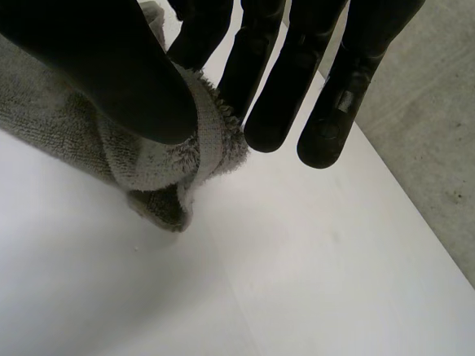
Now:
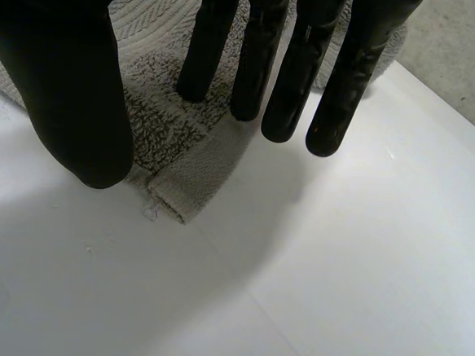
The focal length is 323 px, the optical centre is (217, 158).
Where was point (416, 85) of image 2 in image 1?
[458, 280]
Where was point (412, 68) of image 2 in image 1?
[458, 260]
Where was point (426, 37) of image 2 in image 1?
out of view
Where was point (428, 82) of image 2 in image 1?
[471, 278]
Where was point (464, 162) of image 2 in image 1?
out of view
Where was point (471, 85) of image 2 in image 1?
out of view
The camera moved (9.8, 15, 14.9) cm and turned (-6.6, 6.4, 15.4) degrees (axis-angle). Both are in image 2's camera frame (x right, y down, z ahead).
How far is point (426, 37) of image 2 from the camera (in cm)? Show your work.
Same point in image 1: out of view, so can't triangulate
Depth by eye: about 49.5 cm
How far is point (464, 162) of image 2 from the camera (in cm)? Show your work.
Same point in image 1: out of view, so can't triangulate
Depth by eye: about 41.7 cm
